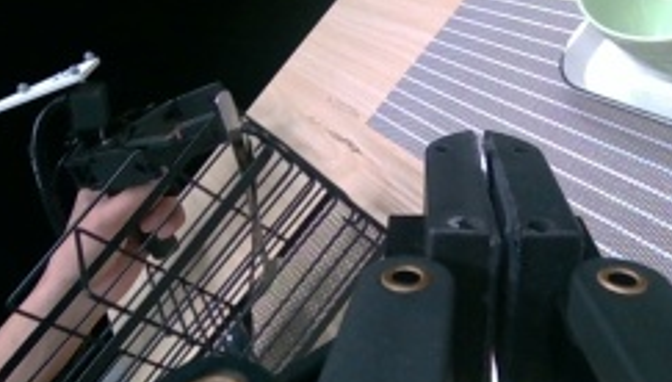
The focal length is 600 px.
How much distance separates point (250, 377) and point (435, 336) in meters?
0.019

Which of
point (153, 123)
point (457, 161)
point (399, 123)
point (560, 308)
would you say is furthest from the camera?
point (153, 123)

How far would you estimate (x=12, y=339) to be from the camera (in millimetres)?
482

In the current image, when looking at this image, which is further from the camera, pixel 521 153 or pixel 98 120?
pixel 98 120

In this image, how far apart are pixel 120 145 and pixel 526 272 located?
1.409ft

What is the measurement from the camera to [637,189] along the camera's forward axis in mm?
293

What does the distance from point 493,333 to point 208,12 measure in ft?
3.976

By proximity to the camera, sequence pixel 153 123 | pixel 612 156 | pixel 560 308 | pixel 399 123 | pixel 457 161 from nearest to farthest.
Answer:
pixel 560 308 < pixel 457 161 < pixel 612 156 < pixel 399 123 < pixel 153 123

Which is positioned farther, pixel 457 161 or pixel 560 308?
pixel 457 161

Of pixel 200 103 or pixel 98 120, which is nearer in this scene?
pixel 98 120

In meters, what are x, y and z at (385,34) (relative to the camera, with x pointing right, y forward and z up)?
(0.045, 0.535, 0.142)

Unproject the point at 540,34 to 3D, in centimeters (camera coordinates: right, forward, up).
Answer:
(14.2, 39.7, 10.9)

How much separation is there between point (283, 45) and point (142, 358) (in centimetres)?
91.1

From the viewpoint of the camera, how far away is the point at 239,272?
0.495m

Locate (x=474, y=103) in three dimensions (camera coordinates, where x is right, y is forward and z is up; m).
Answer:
(0.097, 0.409, 0.061)

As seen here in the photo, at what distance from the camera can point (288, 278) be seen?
17.70 inches

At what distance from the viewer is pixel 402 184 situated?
0.419 m

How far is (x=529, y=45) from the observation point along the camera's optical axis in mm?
399

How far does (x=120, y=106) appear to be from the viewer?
3.931ft

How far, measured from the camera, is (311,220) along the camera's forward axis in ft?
1.504

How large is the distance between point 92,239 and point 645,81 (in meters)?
0.396

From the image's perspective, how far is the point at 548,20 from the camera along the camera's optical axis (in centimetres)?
39.9
